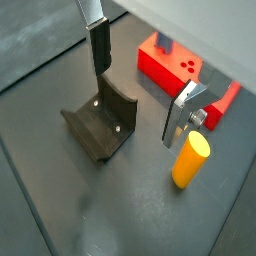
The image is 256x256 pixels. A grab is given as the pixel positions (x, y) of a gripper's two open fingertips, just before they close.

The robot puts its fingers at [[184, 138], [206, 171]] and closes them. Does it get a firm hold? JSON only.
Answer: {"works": true}

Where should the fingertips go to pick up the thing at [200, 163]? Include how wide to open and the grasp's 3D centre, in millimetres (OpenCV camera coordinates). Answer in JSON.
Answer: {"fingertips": [[176, 143], [207, 171]], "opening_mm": 55, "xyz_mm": [104, 34, 245]}

